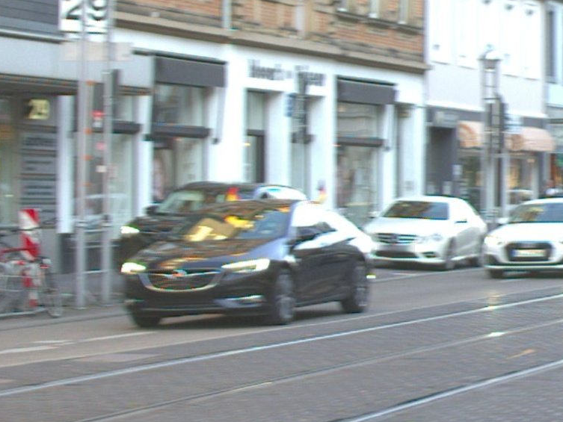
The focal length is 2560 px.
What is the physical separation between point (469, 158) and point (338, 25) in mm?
11883

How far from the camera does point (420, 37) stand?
5966 cm

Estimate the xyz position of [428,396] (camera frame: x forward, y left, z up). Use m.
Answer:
(18.12, -1.04, -1.31)

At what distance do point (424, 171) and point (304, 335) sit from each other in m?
36.2

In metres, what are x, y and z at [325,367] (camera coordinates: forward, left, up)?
(21.03, -0.36, -1.28)

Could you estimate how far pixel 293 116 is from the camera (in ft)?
170

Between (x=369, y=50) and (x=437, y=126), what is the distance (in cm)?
658

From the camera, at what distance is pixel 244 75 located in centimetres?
4832

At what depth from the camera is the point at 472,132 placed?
64.6 metres

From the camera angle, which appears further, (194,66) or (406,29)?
(406,29)

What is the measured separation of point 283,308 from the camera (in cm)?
2920

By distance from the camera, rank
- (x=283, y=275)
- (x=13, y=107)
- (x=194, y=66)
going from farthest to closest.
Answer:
(x=194, y=66), (x=13, y=107), (x=283, y=275)

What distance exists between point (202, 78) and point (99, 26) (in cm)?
652

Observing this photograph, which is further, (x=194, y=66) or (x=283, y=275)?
(x=194, y=66)

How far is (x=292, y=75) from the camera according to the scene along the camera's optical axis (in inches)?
2003

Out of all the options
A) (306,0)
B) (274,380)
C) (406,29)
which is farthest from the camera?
(406,29)

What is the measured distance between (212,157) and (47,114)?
857 cm

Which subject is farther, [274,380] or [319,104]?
[319,104]

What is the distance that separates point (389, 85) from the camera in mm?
56962

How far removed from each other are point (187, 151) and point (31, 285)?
1648 centimetres

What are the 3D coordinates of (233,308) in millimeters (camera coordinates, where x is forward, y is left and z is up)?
(28978, 537, -1087)

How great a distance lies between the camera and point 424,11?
200 feet

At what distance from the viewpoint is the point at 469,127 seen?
2538 inches
